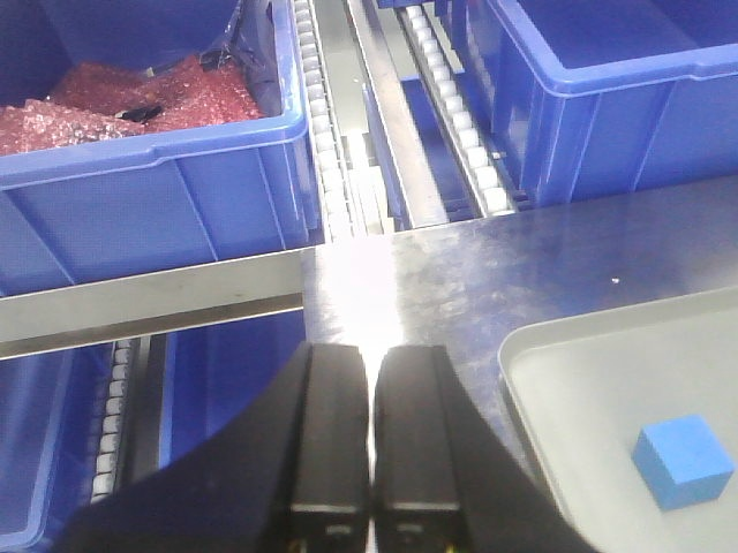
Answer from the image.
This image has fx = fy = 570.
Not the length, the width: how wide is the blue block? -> Looks like 1.8 inches.
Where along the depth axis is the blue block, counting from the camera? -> It's about 12.0 inches away.
